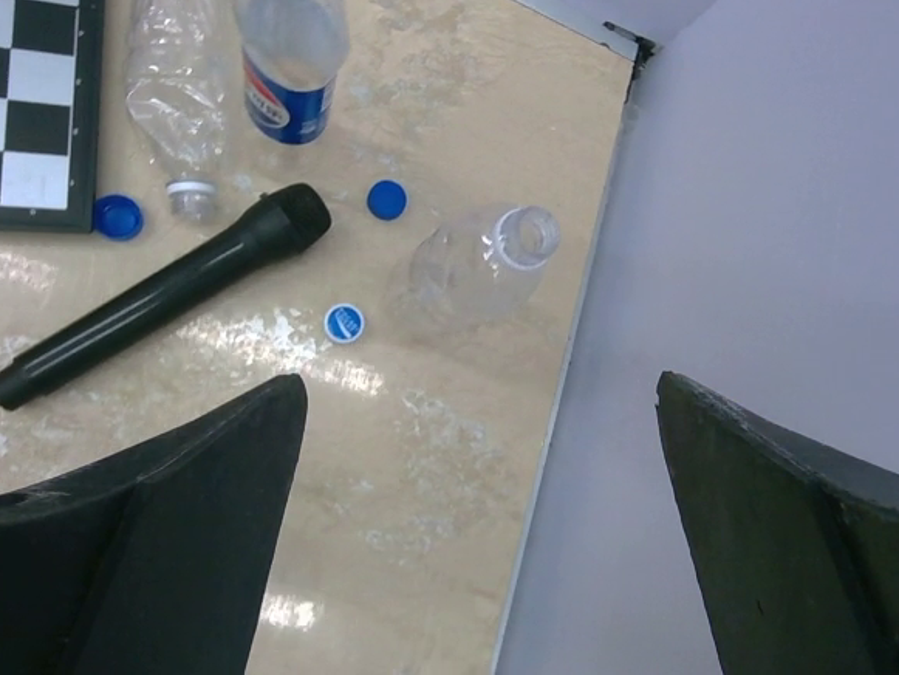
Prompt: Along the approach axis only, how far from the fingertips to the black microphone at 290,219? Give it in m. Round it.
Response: 0.23 m

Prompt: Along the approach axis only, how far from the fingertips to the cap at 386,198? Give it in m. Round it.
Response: 0.29 m

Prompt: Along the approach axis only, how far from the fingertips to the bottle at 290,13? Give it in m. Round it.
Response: 0.21 m

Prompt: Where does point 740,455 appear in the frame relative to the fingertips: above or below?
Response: below

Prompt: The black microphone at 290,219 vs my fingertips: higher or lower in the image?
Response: higher

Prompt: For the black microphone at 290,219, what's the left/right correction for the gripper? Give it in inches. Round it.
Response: 5 in left

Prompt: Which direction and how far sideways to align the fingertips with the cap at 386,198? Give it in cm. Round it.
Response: 8 cm left

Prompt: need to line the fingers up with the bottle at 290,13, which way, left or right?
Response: left

